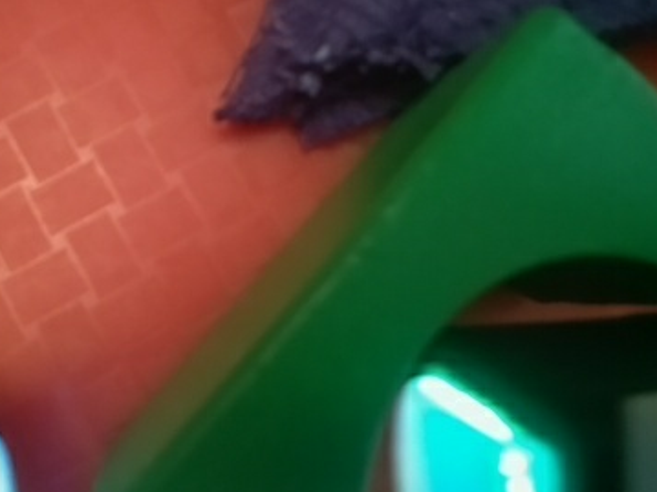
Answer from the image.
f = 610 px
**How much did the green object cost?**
Can't tell from the photo.

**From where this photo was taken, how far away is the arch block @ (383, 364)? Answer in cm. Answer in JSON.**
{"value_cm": 4.8}

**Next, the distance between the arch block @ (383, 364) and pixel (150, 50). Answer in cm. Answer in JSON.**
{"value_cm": 5.1}

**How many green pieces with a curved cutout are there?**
There is one green piece with a curved cutout.

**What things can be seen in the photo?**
A green block with a curved cutout, a dark purple cloth, a shiny turquoise object and a reddish surface with a woven-look pattern.

